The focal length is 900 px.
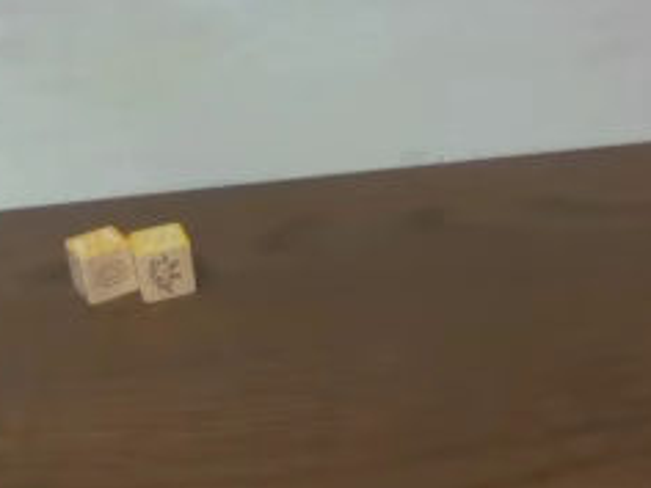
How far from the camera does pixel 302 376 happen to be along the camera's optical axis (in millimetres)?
413

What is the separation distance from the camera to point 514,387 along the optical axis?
40.1cm

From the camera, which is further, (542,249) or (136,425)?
(542,249)

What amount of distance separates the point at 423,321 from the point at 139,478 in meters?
0.164

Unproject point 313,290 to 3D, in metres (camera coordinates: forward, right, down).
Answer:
(0.482, -0.008, 0.025)

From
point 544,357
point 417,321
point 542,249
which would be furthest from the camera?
point 542,249

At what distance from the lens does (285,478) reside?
35.3 centimetres

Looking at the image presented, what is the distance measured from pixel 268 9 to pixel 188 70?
0.202 ft

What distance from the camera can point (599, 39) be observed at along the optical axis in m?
0.587

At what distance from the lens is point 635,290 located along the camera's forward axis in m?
0.465

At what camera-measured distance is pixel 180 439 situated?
37.6 cm

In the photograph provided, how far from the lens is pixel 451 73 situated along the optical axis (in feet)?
1.928

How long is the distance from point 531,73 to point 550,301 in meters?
0.190

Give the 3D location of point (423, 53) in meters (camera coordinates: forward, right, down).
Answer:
(0.580, 0.057, -0.117)

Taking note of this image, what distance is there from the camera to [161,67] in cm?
56.7

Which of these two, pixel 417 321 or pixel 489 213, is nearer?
pixel 417 321

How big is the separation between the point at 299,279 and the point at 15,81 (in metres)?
0.234

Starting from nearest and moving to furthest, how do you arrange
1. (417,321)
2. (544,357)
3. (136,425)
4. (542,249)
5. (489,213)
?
(136,425) < (544,357) < (417,321) < (542,249) < (489,213)

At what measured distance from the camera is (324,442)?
37.1 centimetres

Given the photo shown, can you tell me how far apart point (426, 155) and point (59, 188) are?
246 mm

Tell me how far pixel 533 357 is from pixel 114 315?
211mm

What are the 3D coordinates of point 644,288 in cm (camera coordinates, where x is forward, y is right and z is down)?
(46.7, 15.2, 2.3)

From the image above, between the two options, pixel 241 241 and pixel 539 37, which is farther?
pixel 539 37
